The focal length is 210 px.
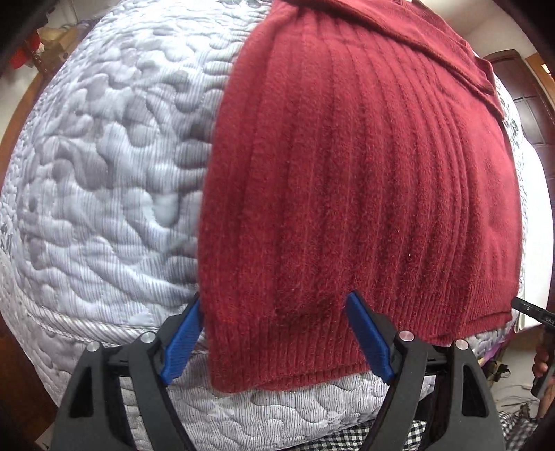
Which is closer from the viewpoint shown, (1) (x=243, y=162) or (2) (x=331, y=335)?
(1) (x=243, y=162)

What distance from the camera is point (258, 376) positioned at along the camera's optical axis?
0.392ft

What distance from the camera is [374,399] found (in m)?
0.139

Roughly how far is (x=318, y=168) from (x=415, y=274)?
0.347 ft

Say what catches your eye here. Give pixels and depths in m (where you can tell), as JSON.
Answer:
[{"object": "grey quilted mattress", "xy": [103, 173]}, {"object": "dark red ribbed knit sweater", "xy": [346, 173], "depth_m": 0.108}, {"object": "brown door", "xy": [513, 86]}]

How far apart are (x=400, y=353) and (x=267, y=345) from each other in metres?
0.083

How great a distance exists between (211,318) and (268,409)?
103mm

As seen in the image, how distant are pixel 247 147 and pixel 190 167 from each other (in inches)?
1.47

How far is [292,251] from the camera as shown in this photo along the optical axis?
10.9 cm

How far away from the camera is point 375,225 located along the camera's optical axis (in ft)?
0.381

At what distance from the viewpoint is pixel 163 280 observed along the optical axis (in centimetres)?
11.1

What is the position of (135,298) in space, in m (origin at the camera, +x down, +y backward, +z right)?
(0.042, -0.107, -0.090)

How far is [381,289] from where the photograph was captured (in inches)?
5.04

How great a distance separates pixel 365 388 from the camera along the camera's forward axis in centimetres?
14.6

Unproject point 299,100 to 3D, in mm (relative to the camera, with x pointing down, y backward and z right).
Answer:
(-74, -101, 12)

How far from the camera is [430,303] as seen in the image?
0.142m
